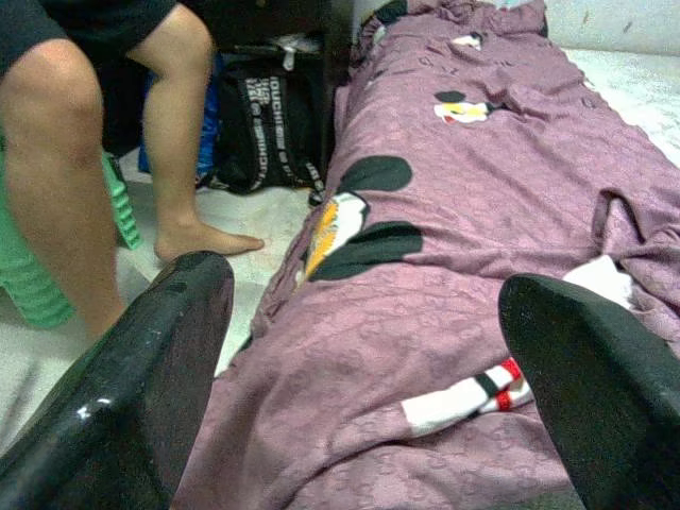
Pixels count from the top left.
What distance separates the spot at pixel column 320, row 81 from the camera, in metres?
1.153 metres.
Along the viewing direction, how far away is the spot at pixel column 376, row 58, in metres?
1.102 metres.
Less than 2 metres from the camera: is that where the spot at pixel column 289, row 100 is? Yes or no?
Yes.
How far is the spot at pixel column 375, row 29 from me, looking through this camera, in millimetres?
1263 millimetres.
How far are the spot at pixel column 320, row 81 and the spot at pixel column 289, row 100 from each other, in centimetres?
9.7 centimetres.
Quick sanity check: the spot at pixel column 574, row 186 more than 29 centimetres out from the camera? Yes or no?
Yes.
